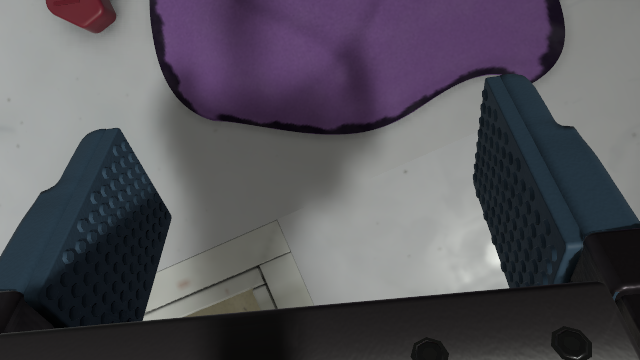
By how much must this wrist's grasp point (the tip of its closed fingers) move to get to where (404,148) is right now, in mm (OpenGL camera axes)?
(60, 14, -174)

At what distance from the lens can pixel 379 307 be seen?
0.066 meters

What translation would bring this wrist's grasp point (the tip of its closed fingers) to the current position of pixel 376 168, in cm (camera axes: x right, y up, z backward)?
(4.2, 0.1, -17.7)

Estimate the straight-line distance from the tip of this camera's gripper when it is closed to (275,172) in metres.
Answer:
0.190

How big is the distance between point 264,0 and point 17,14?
19.3 centimetres

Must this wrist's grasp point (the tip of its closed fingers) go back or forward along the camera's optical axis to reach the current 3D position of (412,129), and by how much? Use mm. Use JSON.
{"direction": "forward", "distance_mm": 173}

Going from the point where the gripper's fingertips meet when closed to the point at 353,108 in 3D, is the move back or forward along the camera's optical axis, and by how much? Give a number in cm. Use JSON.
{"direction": "forward", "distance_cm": 17.6}

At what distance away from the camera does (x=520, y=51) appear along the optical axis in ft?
0.953

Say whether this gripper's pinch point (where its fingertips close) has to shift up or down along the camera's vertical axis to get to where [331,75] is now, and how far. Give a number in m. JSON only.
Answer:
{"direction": "up", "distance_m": 0.063}

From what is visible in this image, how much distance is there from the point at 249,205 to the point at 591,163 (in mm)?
257

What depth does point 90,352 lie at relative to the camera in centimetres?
6.8

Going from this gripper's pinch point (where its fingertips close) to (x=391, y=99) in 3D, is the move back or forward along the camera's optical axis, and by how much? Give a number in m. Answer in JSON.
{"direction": "forward", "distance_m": 0.173}

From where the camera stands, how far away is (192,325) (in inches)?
2.70

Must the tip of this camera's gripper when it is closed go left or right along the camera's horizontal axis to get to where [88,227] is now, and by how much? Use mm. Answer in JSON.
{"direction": "left", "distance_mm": 49}

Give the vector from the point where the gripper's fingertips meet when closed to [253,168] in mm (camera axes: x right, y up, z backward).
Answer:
(-43, 1, -191)

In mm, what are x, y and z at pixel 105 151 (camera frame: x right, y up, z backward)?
(-54, 7, -115)

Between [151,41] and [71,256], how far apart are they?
27.1 cm

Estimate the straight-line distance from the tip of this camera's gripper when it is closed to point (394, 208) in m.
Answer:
0.186

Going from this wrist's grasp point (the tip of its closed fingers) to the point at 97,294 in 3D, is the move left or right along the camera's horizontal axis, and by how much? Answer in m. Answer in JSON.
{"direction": "left", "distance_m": 0.047}

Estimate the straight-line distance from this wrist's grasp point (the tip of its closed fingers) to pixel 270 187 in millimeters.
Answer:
192
